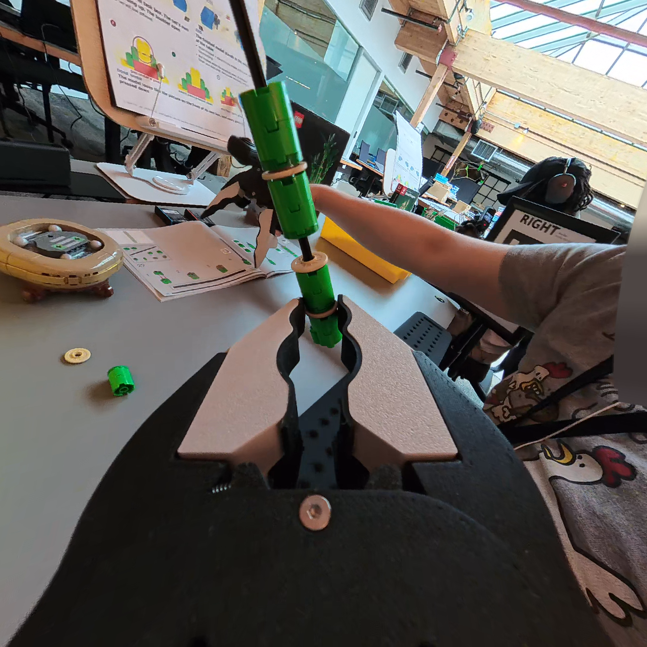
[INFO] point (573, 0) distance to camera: 167 inches.
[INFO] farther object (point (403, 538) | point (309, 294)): Point (309, 294).
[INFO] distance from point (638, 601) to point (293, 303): 13 inches.
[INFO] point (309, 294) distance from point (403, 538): 4 inches.
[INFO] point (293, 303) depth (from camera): 5 inches.
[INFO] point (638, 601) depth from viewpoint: 8 inches.
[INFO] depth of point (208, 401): 3 inches.
